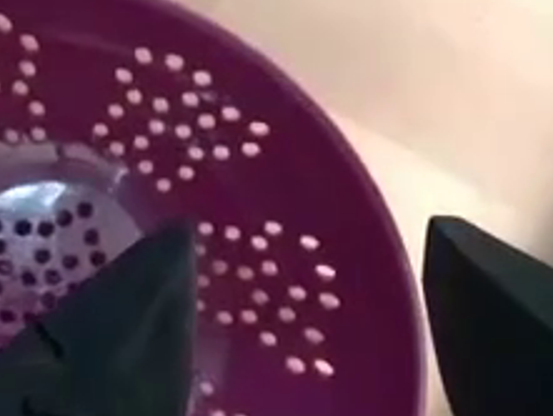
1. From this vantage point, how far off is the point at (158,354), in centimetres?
8.2 centimetres
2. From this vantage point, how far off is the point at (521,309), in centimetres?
7.9 centimetres
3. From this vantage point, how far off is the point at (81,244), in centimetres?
19.3 centimetres
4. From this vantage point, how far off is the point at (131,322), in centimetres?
7.6 centimetres
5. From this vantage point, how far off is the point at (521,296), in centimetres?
8.2 centimetres
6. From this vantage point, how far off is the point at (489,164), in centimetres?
21.7 centimetres
